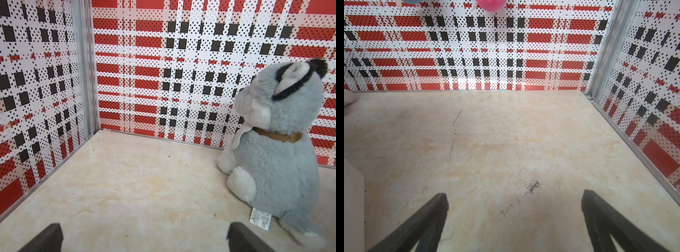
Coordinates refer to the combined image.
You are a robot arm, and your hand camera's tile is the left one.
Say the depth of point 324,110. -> about 49.8cm
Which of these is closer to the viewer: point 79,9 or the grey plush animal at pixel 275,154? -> the grey plush animal at pixel 275,154
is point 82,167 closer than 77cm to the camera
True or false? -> true
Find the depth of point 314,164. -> about 29.8cm
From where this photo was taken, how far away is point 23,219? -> about 23.5cm
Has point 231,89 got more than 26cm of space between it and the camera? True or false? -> true
